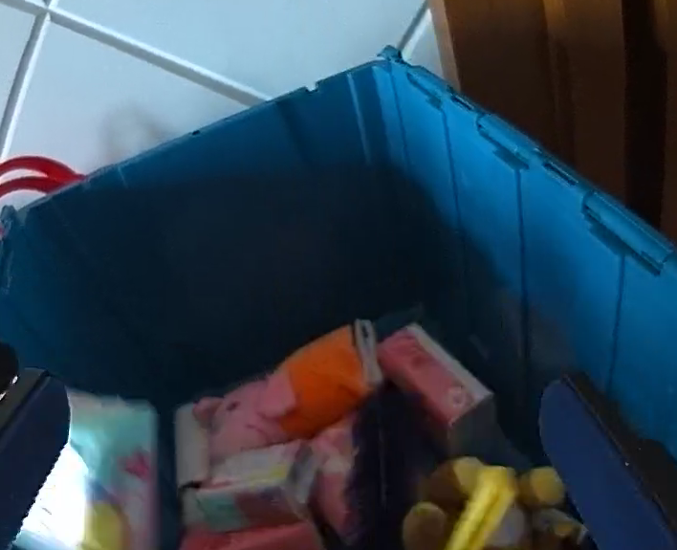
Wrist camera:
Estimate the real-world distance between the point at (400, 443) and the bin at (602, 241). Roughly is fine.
around 26 cm
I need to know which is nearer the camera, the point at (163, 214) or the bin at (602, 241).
the bin at (602, 241)
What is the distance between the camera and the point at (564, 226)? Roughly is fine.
around 32 cm
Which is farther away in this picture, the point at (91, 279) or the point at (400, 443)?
the point at (91, 279)
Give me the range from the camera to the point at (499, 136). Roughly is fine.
around 37 cm
